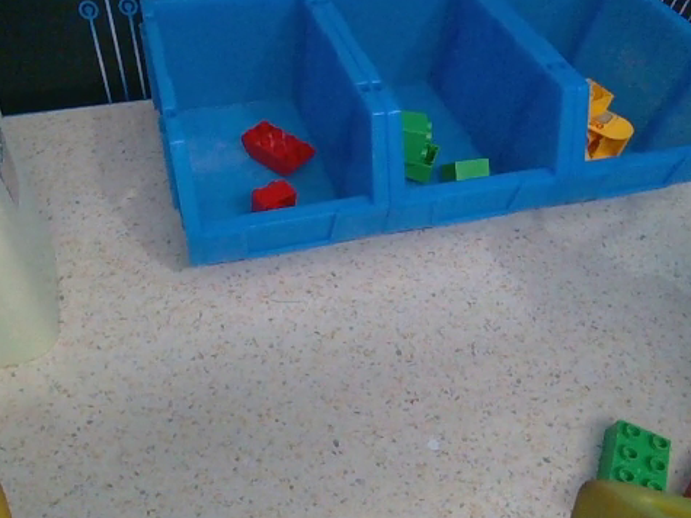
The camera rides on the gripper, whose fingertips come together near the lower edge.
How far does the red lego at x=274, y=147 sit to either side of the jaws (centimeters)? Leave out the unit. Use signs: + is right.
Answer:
-1.4
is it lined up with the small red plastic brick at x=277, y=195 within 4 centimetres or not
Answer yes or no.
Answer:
No
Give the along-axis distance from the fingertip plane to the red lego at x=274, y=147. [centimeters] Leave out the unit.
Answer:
44.8
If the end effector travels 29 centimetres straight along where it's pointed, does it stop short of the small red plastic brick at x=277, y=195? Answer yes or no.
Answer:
Yes
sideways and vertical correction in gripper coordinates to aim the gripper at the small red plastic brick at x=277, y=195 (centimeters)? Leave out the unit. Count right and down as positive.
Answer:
(-1.0, 5.7)
